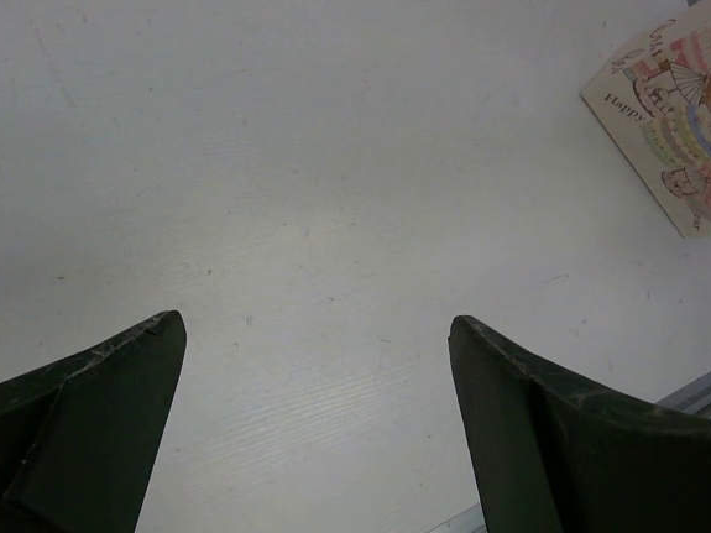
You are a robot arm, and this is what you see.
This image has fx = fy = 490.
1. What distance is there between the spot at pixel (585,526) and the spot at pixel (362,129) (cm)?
About 37.8 centimeters.
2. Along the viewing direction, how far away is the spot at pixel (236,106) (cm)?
About 37.2 centimeters.
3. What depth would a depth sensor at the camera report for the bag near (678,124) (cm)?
About 49.4 centimeters.
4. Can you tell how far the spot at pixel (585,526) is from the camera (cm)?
About 7.3 centimeters.
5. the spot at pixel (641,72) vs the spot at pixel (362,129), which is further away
The spot at pixel (641,72).
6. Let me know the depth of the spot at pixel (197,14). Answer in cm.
About 36.9 centimeters.
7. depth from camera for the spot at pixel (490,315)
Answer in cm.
About 44.4 centimeters.
